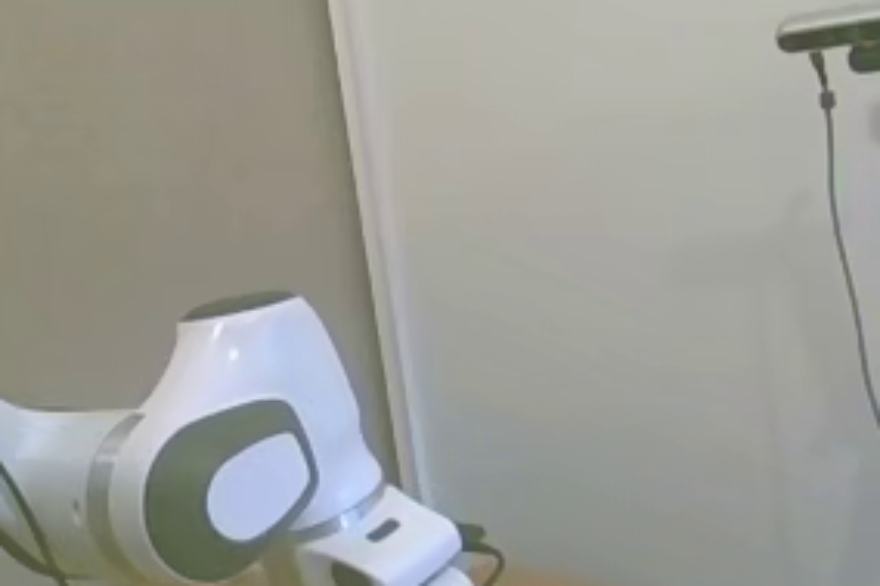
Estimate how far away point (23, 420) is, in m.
0.67
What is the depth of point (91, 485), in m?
0.63
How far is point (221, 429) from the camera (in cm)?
62.3
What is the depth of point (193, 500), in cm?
60.4
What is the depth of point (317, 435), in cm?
68.2
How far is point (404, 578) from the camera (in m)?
0.67
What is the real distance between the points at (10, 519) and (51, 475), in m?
0.04
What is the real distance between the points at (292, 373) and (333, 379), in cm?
2.9
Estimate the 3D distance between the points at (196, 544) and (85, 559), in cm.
8.3
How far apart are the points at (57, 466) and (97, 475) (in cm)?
4.0
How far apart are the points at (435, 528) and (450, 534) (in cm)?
1.0
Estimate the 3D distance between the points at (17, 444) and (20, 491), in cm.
2.5
